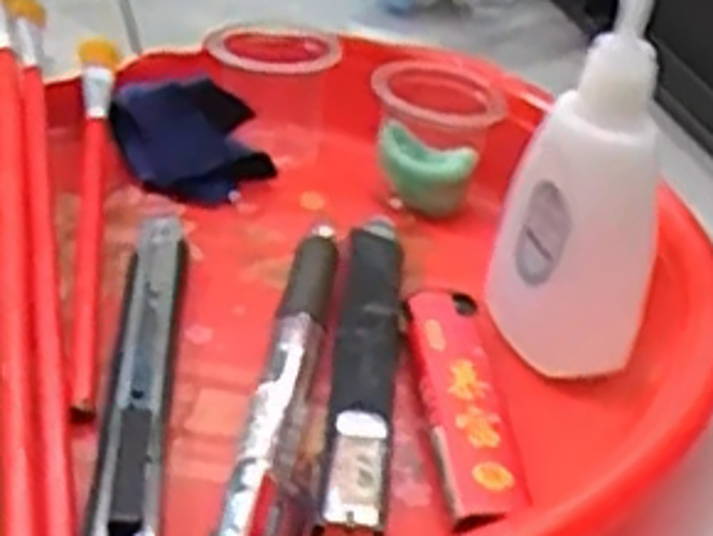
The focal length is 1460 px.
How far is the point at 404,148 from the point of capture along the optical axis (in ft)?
1.38

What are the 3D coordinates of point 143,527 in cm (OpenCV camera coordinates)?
(-4.2, 5.2, 29.5)

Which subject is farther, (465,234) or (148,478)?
(465,234)

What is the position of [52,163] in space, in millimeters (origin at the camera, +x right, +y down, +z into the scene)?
(-84, -29, 411)

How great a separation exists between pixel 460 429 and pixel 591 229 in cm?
5.9

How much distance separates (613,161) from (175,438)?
4.69 inches

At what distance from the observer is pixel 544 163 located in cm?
34.9

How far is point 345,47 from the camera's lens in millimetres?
436

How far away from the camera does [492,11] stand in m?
0.55

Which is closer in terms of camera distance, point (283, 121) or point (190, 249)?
point (190, 249)

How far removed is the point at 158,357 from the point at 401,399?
0.06 m

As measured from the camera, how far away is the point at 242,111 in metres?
0.41

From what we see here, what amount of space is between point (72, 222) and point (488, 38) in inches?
8.58

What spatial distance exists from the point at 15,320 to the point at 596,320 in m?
0.14

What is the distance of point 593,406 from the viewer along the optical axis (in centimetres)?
35.6

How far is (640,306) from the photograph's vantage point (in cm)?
35.6

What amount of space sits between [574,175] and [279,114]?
0.12 meters

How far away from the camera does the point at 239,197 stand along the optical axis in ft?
1.38

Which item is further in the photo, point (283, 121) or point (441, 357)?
point (283, 121)

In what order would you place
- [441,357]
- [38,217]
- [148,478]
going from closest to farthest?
[148,478], [441,357], [38,217]

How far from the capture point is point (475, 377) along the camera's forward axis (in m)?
0.34

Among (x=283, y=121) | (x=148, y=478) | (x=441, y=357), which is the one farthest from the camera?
(x=283, y=121)

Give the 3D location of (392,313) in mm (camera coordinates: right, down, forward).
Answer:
(9, 11, 364)
